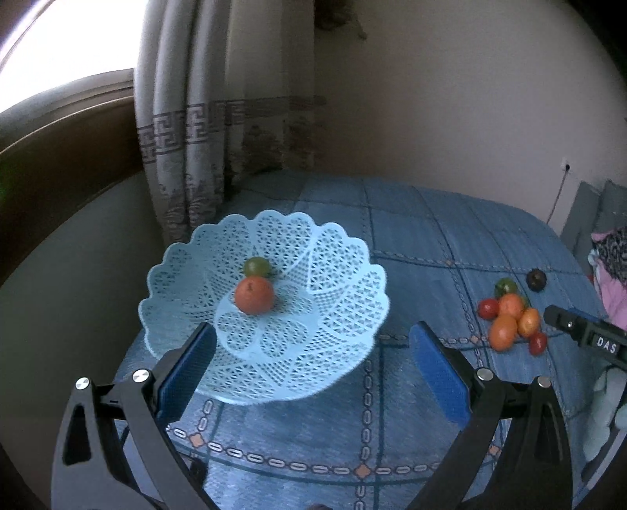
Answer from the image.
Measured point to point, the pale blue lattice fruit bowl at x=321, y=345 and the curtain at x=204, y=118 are 27.4 cm apart.
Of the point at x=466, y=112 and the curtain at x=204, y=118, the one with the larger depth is the point at x=466, y=112.
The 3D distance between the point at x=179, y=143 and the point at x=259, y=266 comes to 17.6 cm.
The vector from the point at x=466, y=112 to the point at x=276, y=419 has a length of 134.7 cm.
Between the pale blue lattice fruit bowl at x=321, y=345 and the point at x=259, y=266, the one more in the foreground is the pale blue lattice fruit bowl at x=321, y=345.
